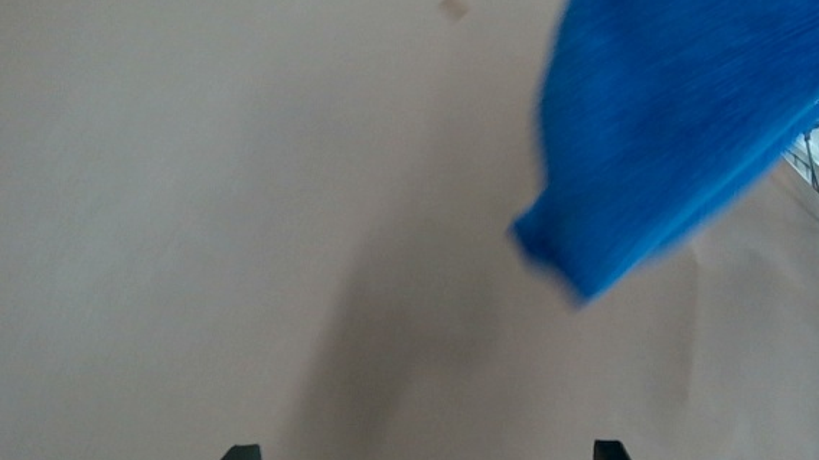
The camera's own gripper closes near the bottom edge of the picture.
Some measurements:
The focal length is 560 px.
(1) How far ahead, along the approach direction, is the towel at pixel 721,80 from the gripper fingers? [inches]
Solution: roughly 2.4in
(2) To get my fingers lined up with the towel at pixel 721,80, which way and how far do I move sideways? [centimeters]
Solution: right by 10.9cm
